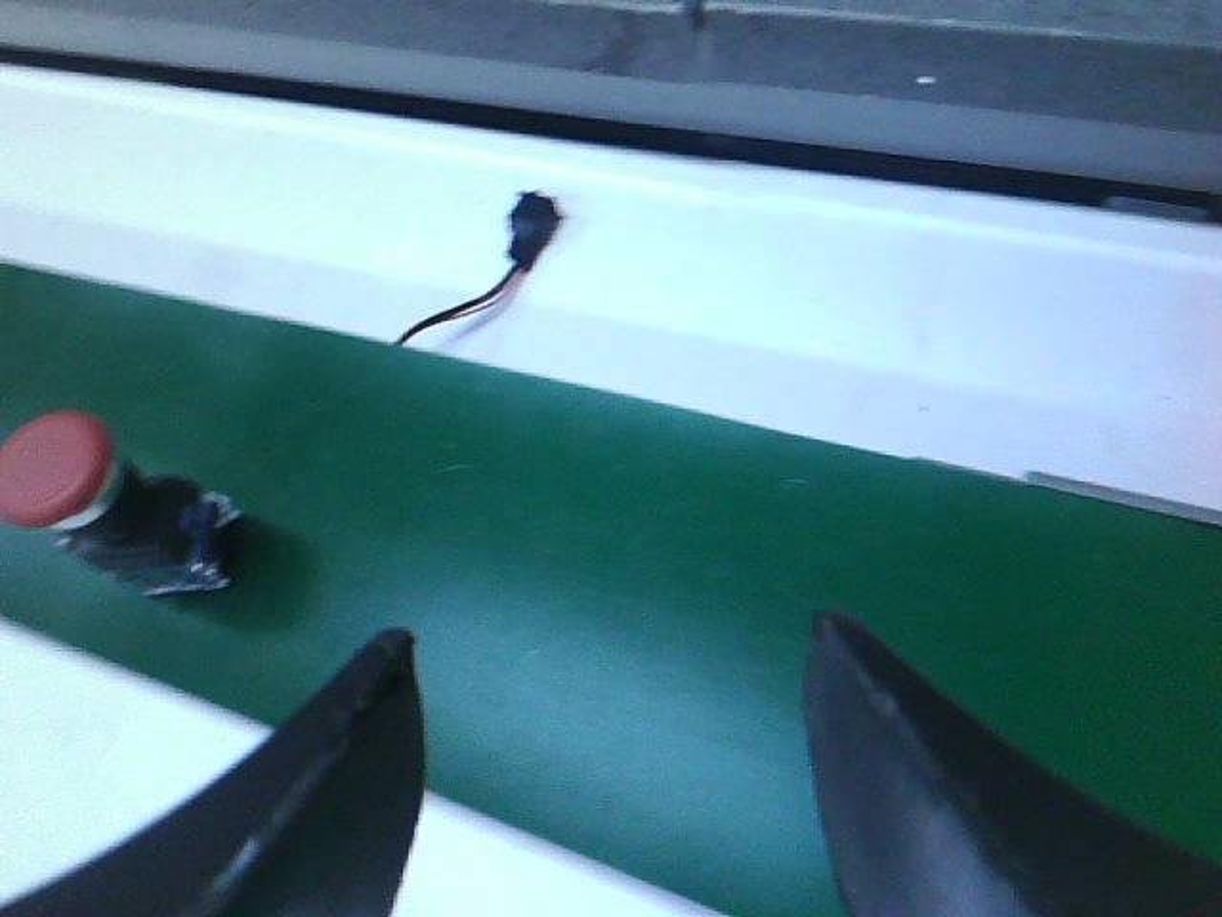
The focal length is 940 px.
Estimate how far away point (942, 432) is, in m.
0.38
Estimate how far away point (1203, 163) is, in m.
0.38
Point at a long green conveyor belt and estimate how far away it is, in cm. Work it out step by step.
Position in the image: (608, 568)
Edge pixels: (551, 837), (645, 404)
Size in the image = √((645 - 551)² + (837 - 404)²) = 443 px
Actual size ≈ 14.1 cm
Distance from the camera = focal length × actual size / size in the image = 940 × 14.1 / 443 = 29.9 cm
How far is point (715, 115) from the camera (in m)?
0.45
